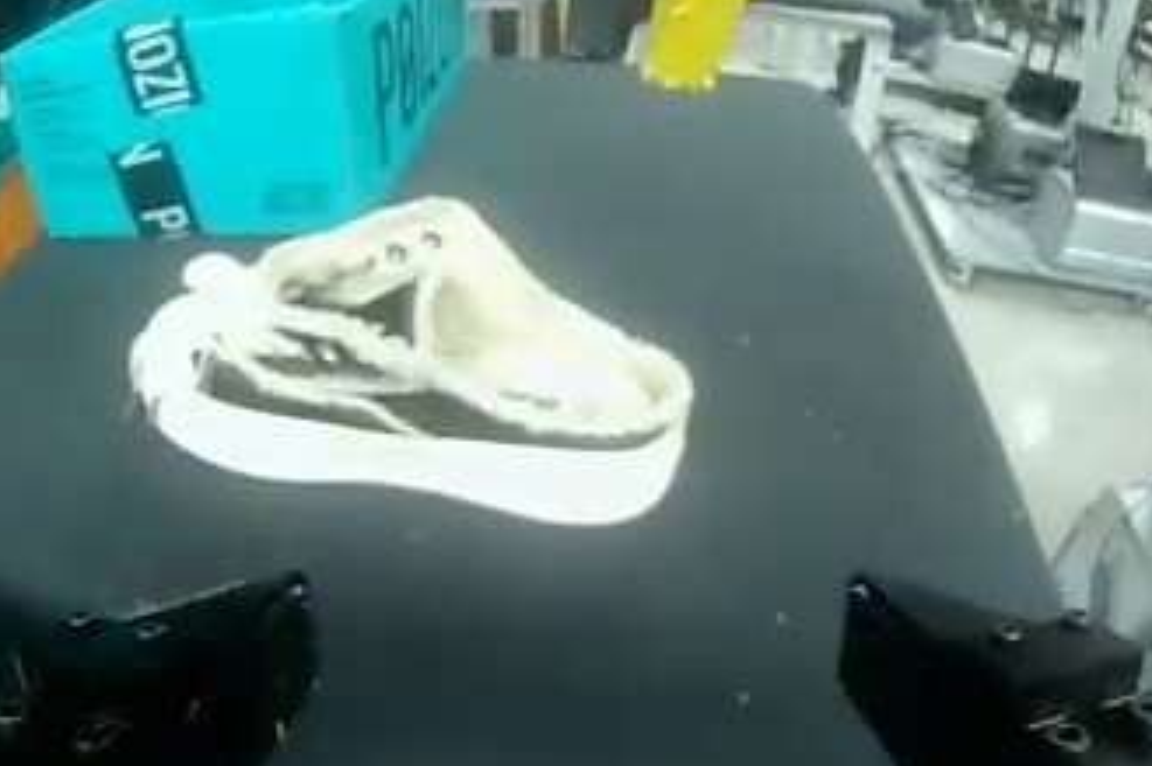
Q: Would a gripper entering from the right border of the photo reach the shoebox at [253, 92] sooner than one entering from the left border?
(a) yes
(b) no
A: b
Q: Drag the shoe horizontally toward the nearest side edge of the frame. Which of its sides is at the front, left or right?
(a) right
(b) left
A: b
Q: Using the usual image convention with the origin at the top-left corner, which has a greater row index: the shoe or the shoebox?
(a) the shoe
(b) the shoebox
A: a
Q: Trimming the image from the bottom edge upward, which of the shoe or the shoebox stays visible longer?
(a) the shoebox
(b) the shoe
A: a
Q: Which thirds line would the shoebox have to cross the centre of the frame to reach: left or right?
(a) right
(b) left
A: a
